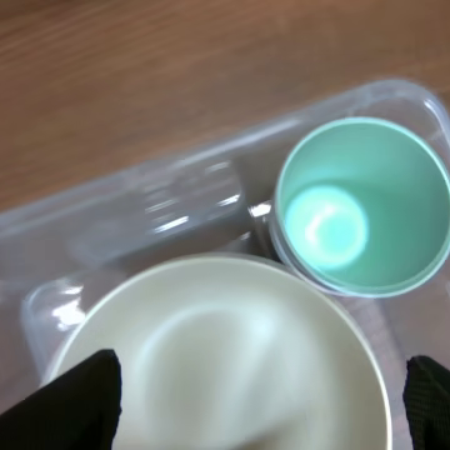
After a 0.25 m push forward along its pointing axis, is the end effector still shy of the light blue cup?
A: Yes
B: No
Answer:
B: No
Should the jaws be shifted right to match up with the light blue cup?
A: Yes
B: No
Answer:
A: Yes
